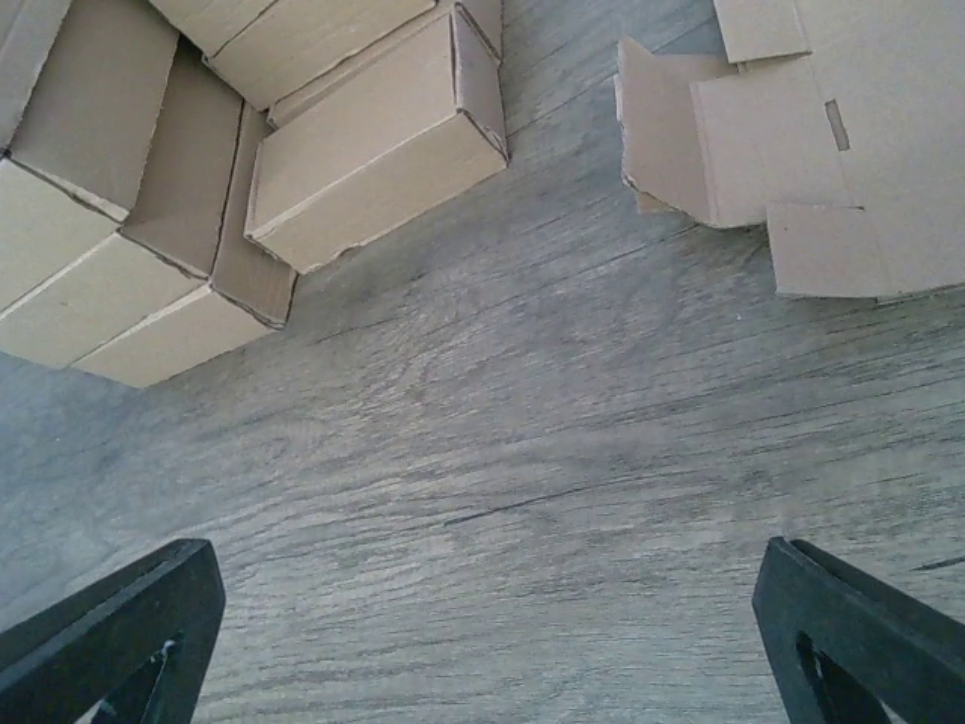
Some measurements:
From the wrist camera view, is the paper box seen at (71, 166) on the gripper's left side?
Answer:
Yes
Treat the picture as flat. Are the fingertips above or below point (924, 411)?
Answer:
In the picture, the fingertips are below point (924, 411).
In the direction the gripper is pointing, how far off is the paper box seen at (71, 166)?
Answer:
About 10.0 in, forward only.
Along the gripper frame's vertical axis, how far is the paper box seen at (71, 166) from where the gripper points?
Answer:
It's 1.3 in up in the gripper's frame.
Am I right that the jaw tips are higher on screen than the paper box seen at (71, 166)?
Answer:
No.
